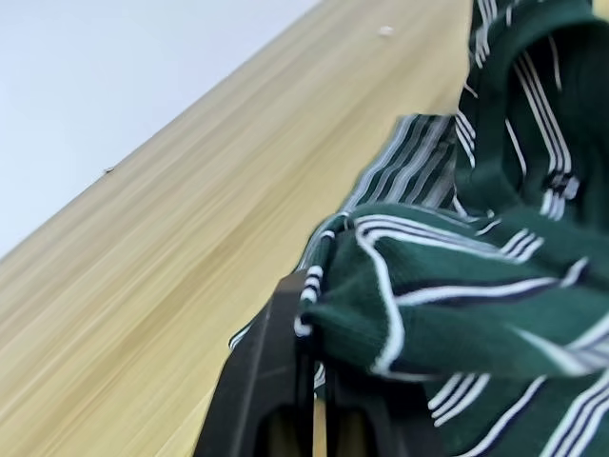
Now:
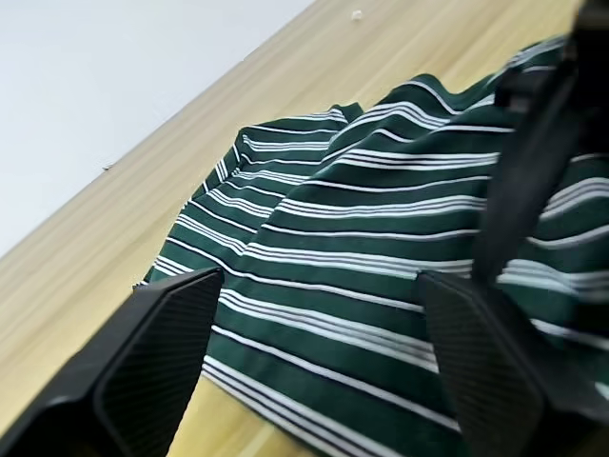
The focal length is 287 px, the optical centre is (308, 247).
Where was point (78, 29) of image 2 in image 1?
[98, 35]
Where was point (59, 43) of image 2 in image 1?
[78, 48]
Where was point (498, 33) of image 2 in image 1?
hidden
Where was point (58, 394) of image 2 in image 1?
on the gripper
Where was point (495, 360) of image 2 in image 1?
on the gripper
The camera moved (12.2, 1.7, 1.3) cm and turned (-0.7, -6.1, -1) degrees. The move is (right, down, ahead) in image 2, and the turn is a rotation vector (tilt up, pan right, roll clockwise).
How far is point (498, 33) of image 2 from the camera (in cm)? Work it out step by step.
Same point in image 1: hidden, so can't triangulate
Depth by eye ≈ 24.7 cm
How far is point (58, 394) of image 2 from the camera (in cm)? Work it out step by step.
Same point in image 1: it moves with the camera, so can't triangulate
Depth by eye ≈ 4.6 cm
